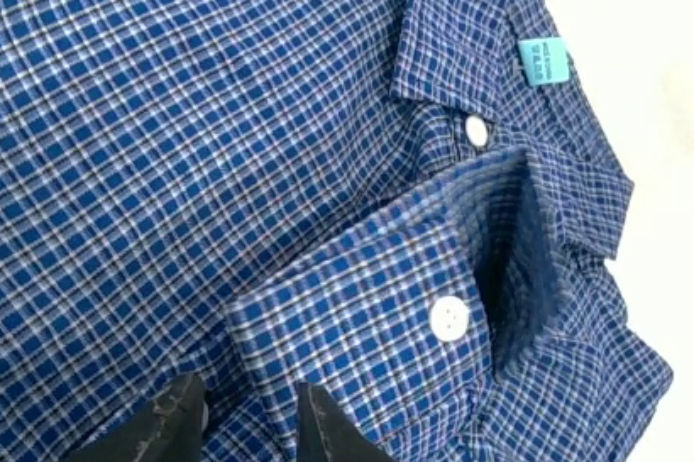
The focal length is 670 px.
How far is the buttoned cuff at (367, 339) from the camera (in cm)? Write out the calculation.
Physical size ≈ 5.8 cm
Edge pixels: (326, 242), (407, 432)
Apparent size = sqrt((407 - 326)^2 + (432 - 242)^2) = 207 px
Distance from the camera = focal length * physical size / apparent size = 670 * 5.8 / 207 = 18.8 cm
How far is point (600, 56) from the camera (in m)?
0.350
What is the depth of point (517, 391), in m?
0.245
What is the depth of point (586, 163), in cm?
30.6
